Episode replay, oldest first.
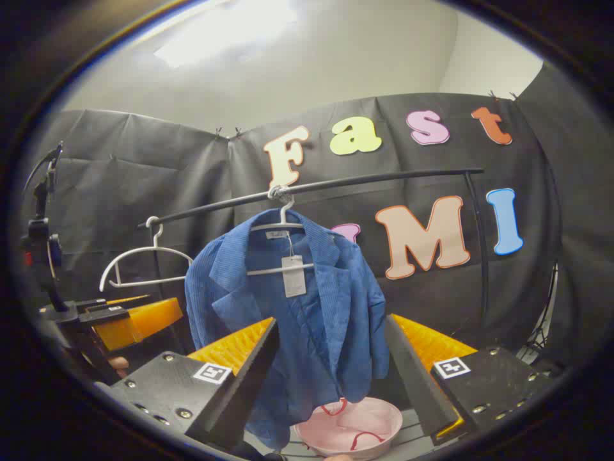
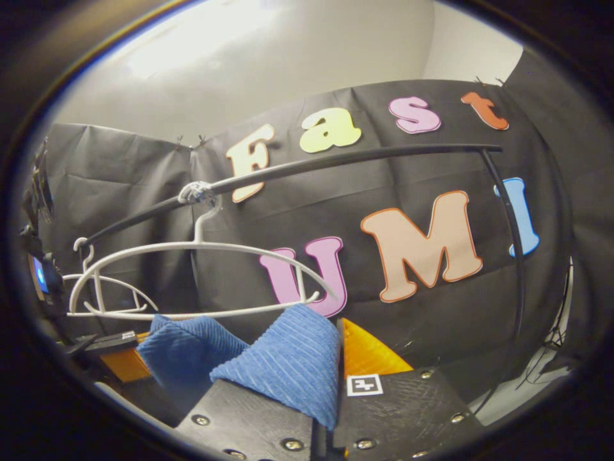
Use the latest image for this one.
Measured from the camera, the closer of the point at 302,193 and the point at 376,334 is the point at 376,334.
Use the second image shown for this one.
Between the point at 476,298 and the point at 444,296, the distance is 12 cm.
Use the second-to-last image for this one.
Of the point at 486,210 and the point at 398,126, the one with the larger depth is the point at 398,126.
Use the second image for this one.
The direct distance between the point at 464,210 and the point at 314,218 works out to 48 cm.
